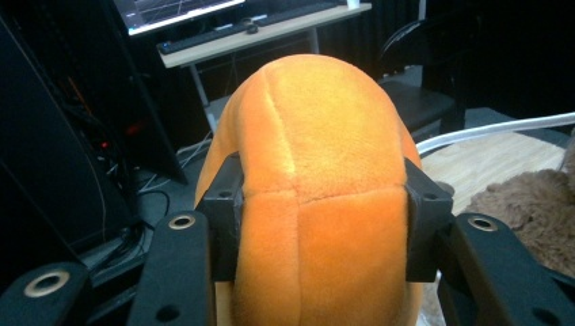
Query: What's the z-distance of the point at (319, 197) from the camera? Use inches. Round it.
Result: 3 inches
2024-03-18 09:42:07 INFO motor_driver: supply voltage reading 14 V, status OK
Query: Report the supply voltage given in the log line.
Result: 14 V
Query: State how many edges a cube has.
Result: 12 edges
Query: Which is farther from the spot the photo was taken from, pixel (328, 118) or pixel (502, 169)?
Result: Pixel (502, 169)
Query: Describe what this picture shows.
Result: A black gripper holds a large, soft orange plush object above a table with something brown and furry on it, with a desk, a monitor and a chair in the dark background.
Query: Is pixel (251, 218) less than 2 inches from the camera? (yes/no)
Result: No
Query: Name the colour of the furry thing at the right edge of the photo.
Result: Brown
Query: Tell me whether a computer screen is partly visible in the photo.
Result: Yes, part of a screen is visible at the top left.
